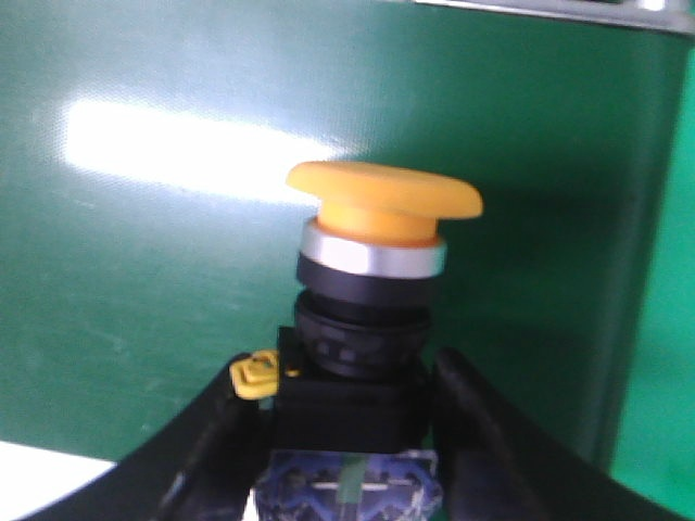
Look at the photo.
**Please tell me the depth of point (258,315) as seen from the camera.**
15.6 centimetres.

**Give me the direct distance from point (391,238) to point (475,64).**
7.4 centimetres.

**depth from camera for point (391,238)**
9.4 centimetres.

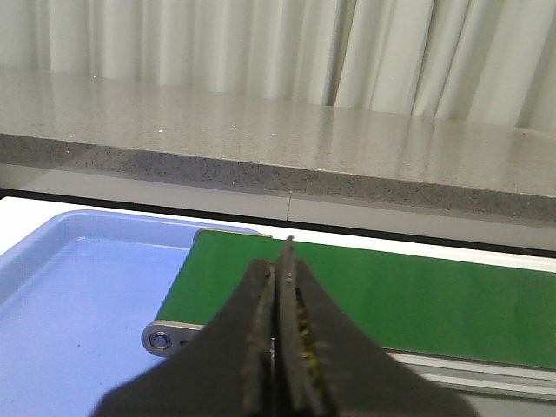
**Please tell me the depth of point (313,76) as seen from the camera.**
116.6 centimetres.

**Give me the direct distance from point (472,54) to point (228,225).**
86.9 centimetres.

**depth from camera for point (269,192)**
61.8 centimetres.

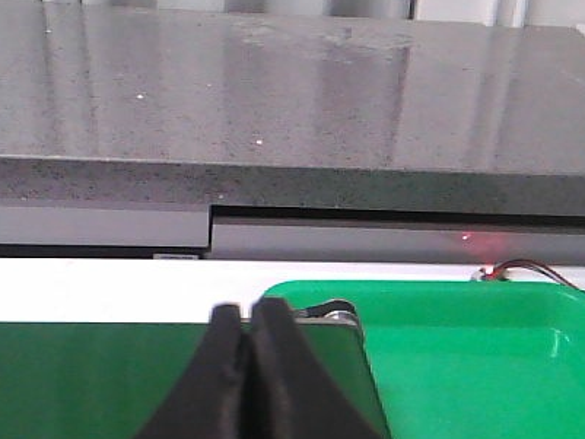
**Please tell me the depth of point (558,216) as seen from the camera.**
66.0 centimetres.

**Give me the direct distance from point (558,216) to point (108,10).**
71.4 centimetres.

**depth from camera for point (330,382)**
9.0 centimetres.

